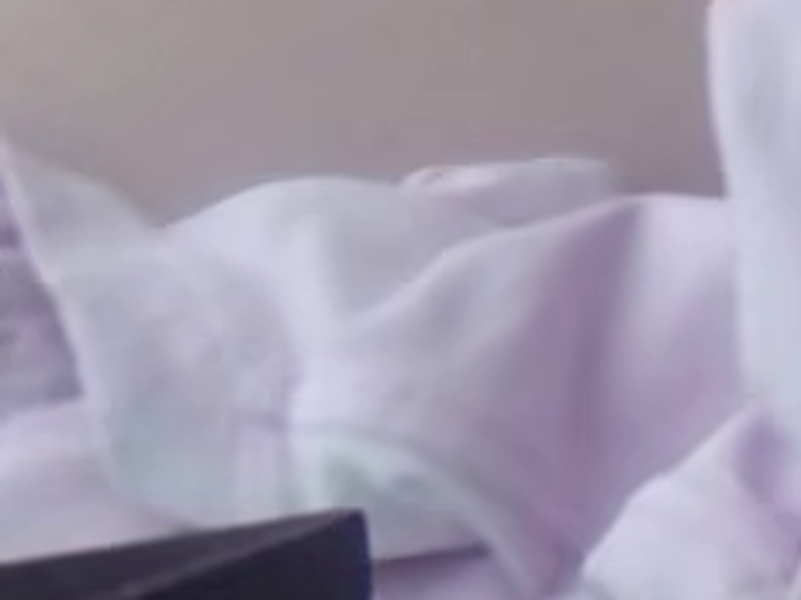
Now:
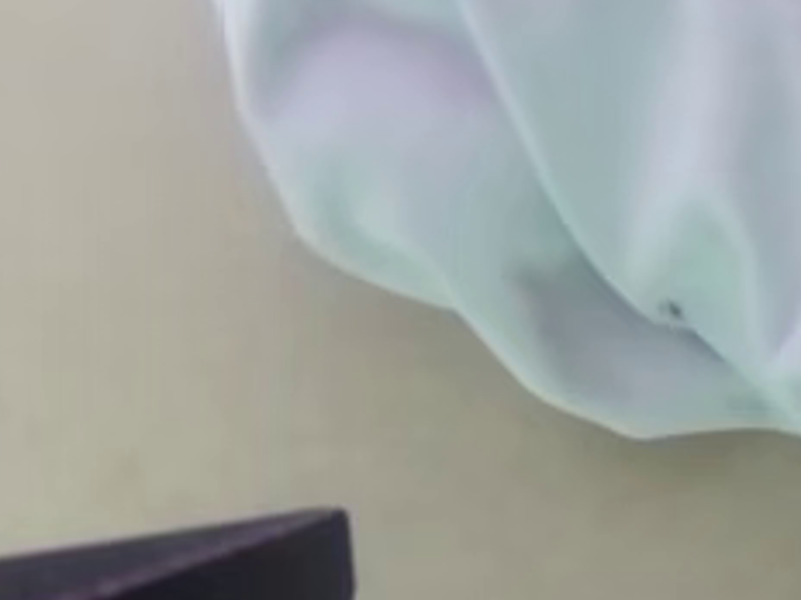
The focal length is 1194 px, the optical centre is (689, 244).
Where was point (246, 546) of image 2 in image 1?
on the gripper
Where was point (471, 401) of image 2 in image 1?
out of view
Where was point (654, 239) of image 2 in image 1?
out of view
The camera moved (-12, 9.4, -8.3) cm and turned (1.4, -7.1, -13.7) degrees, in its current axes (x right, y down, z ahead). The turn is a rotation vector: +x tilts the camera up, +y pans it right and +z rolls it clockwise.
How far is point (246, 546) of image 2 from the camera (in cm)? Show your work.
Same point in image 1: it moves with the camera, so can't triangulate
Depth ≈ 8.8 cm
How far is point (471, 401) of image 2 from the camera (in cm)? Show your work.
Same point in image 1: out of view, so can't triangulate
Depth ≈ 27.9 cm
